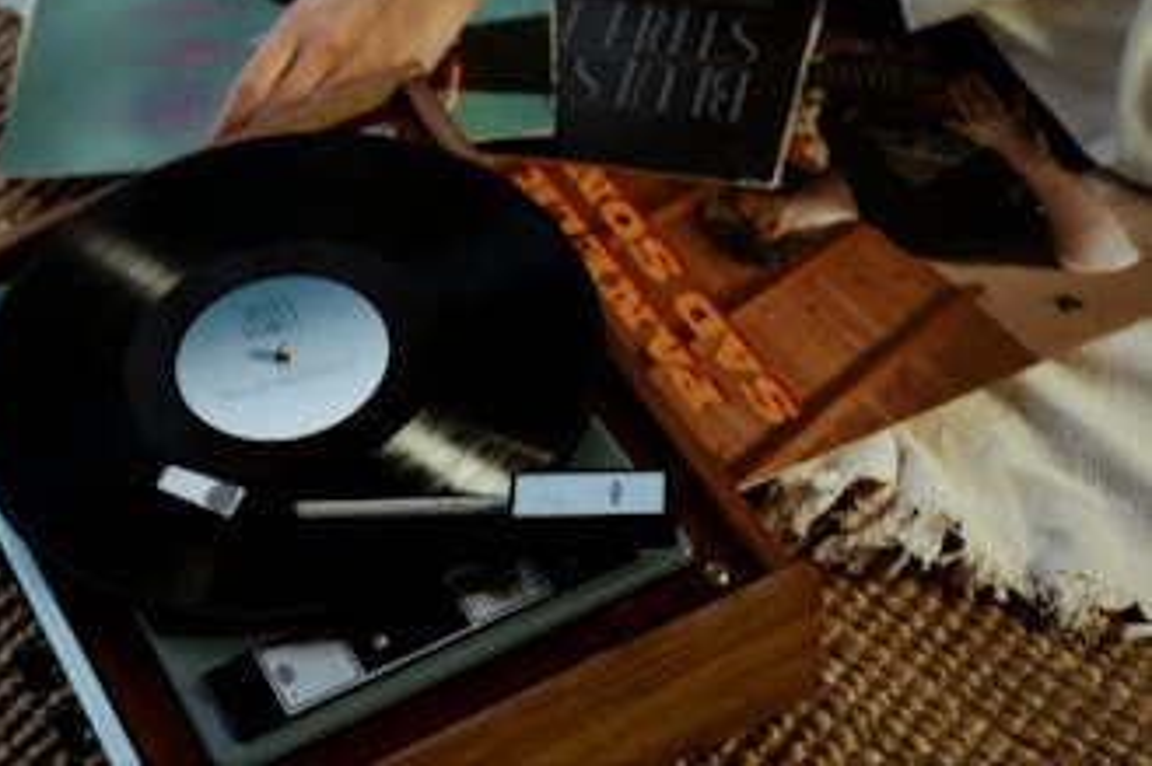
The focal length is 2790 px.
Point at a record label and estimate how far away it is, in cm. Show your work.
Pixel: (281, 358)
Edges: (176, 379), (386, 334)
Size in the image = √((386 − 176)² + (379 − 334)²) = 215 px
True size ≈ 10.1 cm
Depth = focal length × true size ÷ size in the image = 2790 × 10.1 ÷ 215 = 131.1 cm
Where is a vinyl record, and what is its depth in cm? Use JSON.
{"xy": [278, 372], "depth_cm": 130.1}
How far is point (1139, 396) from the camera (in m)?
1.406
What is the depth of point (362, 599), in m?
1.223
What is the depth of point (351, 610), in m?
1.231
